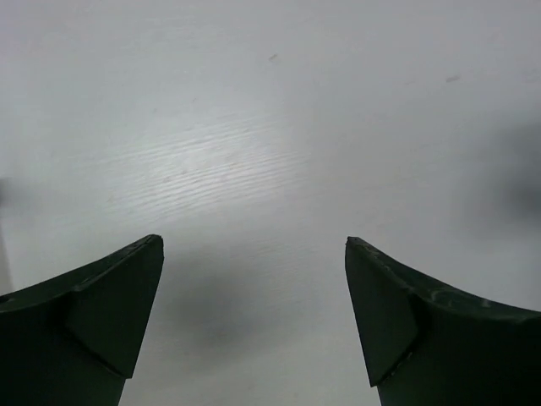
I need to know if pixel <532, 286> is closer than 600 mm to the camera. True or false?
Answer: true
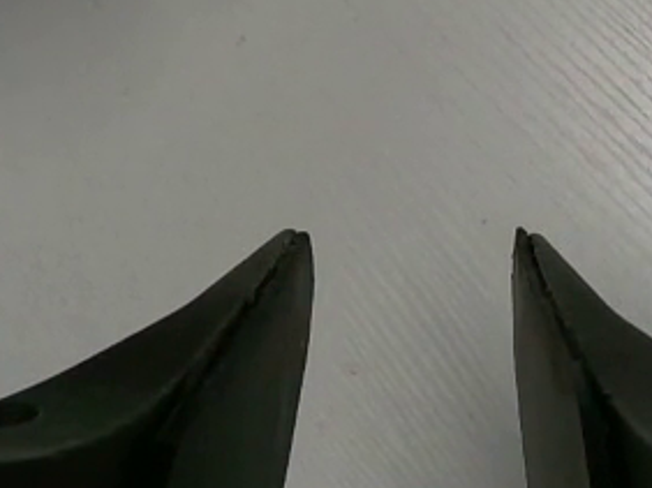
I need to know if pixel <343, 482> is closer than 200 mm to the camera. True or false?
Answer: false
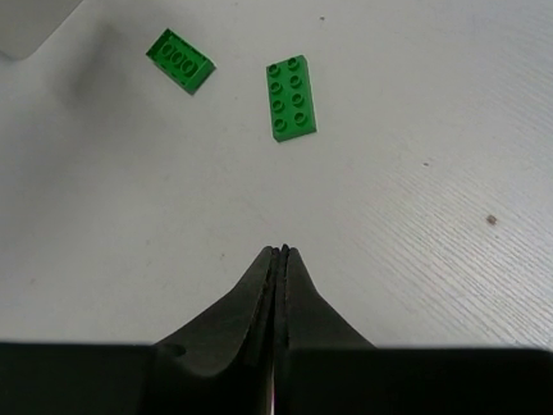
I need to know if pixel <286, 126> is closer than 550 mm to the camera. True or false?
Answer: true
